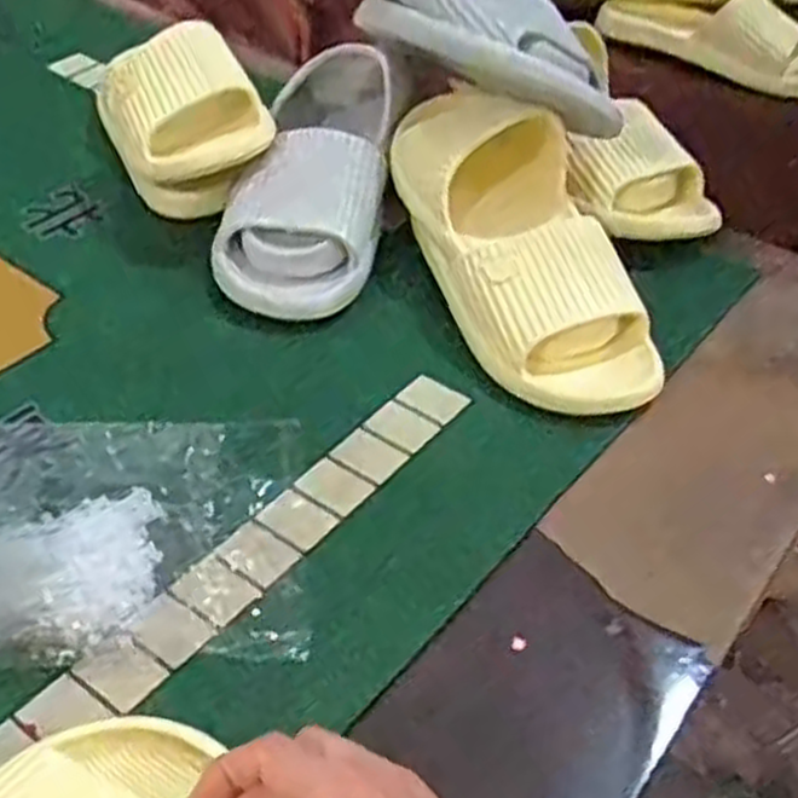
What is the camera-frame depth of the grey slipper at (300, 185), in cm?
67.1
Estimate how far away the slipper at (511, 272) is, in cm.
61.0
